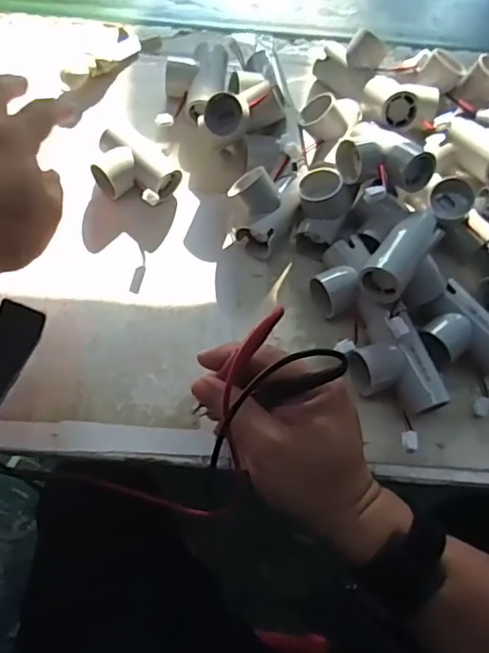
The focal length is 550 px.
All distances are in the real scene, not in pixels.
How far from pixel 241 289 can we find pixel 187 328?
56 mm

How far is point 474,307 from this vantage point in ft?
1.400

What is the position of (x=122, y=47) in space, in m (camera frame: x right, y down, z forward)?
(-0.123, -0.279, 0.543)

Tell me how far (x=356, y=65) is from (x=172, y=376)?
0.347m

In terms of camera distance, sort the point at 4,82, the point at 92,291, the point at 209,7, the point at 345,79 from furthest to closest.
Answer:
the point at 209,7, the point at 345,79, the point at 92,291, the point at 4,82

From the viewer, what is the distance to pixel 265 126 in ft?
1.586

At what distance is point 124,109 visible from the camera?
0.529 metres

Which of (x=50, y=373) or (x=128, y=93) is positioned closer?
(x=50, y=373)

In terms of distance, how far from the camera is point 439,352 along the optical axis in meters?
0.414

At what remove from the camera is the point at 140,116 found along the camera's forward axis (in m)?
0.528

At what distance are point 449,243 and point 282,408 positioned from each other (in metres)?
0.242

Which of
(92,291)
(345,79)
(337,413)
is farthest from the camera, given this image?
(345,79)

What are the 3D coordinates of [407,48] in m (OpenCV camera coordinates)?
(0.172, -0.296, 0.591)

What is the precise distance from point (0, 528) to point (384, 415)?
3.017 feet

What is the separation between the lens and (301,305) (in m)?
0.451

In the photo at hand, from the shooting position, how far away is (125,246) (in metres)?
0.463

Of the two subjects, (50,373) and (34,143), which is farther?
(50,373)

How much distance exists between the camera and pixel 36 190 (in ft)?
1.135

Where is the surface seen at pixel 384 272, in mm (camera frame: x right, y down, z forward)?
(100, -39, 398)

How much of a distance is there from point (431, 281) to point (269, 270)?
0.128 m

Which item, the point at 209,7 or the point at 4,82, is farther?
the point at 209,7

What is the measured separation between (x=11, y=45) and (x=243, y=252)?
33.8 centimetres

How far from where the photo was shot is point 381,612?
0.337 metres
